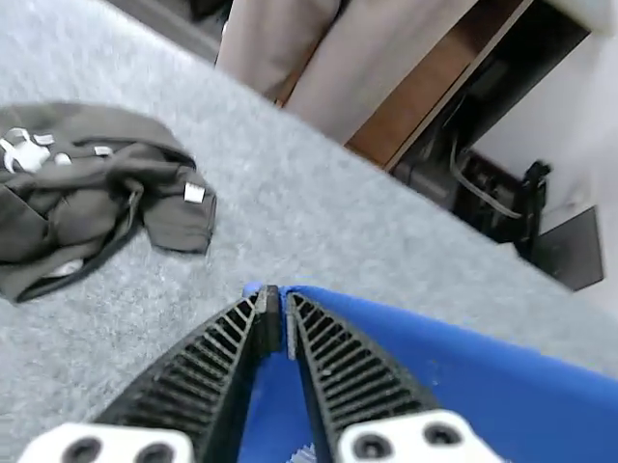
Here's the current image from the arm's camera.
Prompt: Which of point (132, 266) and point (491, 149) is at the front, depth-wise?
Options: point (491, 149) | point (132, 266)
Response: point (132, 266)

Prompt: am i right that point (425, 276) is further from camera than point (580, 77)
Options: No | Yes
Response: No

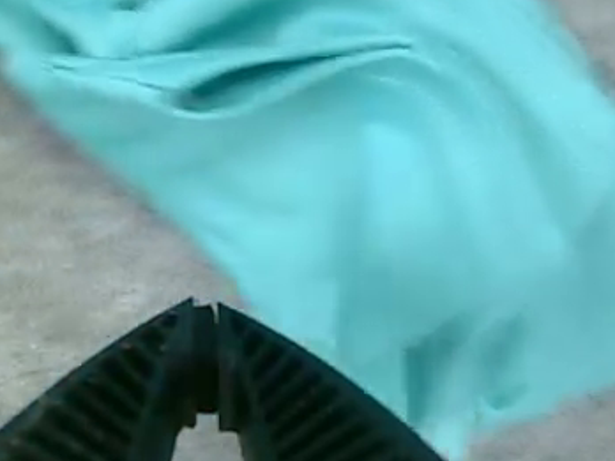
Prompt: Which of point (575, 380) and point (163, 36) is at the front, depth-wise?
Options: point (163, 36) | point (575, 380)
Response: point (163, 36)

Prompt: am i right that point (377, 430) is further from camera than point (552, 99)
Options: No | Yes
Response: No

